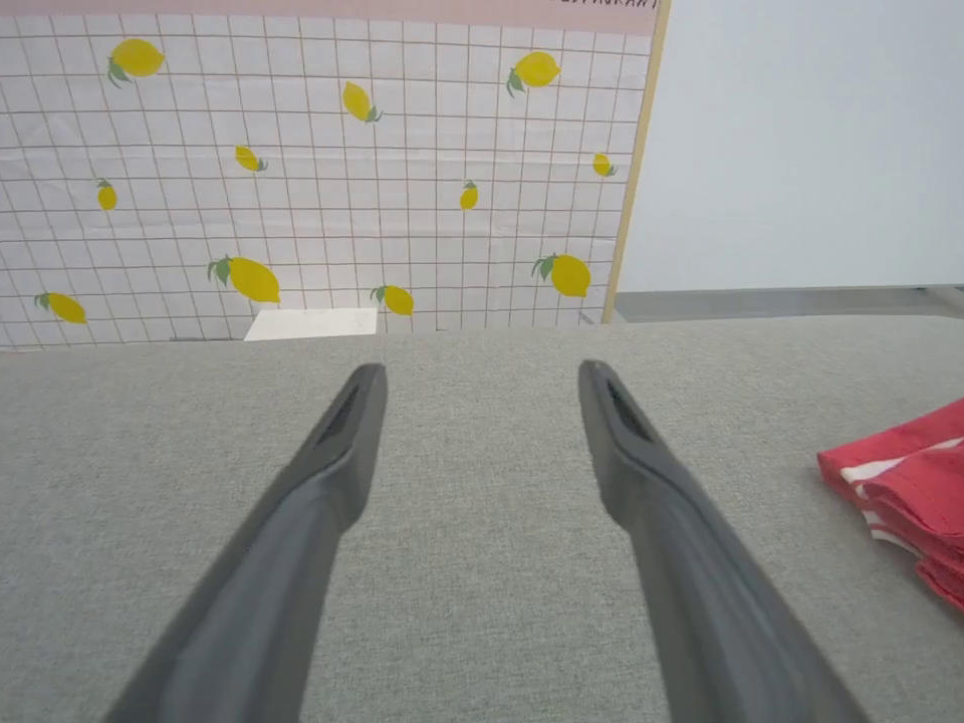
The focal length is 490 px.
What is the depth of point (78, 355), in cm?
39.0
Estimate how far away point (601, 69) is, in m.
0.760
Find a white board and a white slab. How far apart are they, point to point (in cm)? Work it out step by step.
White board: pixel (854, 116), depth ~ 102.5 cm
White slab: pixel (278, 322), depth ~ 87.4 cm
Difference in the image plane ~ 126.2 cm
Depth difference = 102.5 - 87.4 = 15.1 cm
Straight-line distance = sqrt(difference in the image plane**2 + depth difference**2) = sqrt(126.2**2 + 15.1**2) = 127.1 cm
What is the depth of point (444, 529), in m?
0.242
